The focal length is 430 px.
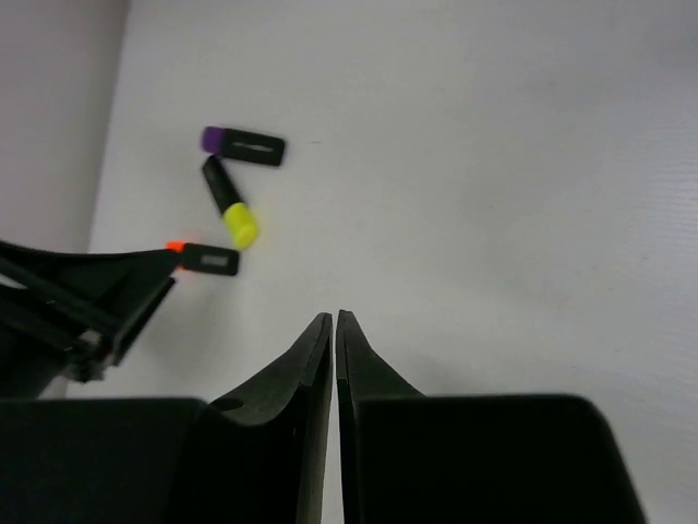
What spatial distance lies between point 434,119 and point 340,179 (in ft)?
0.27

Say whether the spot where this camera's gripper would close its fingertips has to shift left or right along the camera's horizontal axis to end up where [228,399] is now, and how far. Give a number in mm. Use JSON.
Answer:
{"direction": "left", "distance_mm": 17}

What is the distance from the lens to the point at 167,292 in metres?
0.36

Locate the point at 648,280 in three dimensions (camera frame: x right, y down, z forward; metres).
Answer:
(0.141, 0.007, 0.202)

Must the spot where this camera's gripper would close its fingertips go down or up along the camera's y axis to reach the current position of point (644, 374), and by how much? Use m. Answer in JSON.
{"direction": "down", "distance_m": 0.032}

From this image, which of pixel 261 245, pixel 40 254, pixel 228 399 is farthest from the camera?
pixel 261 245

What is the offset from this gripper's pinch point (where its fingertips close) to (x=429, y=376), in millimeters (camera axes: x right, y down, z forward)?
(53, 49, 117)

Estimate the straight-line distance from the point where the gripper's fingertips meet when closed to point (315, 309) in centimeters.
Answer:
18.0

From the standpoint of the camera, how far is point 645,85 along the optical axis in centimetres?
20.9

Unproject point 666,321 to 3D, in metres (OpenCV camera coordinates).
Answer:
(0.145, 0.026, 0.196)

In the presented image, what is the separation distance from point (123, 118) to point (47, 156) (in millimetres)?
121

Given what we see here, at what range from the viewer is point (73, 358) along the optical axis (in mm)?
260

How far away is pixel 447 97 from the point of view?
273 millimetres

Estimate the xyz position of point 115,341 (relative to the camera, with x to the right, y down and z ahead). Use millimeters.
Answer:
(-149, 48, 270)

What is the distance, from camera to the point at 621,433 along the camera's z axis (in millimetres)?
203

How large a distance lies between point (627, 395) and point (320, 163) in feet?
0.82

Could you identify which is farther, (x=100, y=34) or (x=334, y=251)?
(x=100, y=34)

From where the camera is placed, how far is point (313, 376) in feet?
0.29

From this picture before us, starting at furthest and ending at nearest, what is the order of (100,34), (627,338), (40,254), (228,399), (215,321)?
1. (100,34)
2. (215,321)
3. (40,254)
4. (627,338)
5. (228,399)

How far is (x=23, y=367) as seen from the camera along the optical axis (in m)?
0.25

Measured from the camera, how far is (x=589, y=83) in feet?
0.73

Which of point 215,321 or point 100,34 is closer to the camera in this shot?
point 215,321

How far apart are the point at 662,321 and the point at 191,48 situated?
495 mm

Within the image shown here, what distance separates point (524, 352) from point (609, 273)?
0.06 metres

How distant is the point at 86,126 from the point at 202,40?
264 millimetres

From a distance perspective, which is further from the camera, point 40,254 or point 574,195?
point 40,254

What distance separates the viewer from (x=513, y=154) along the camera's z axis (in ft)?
0.81
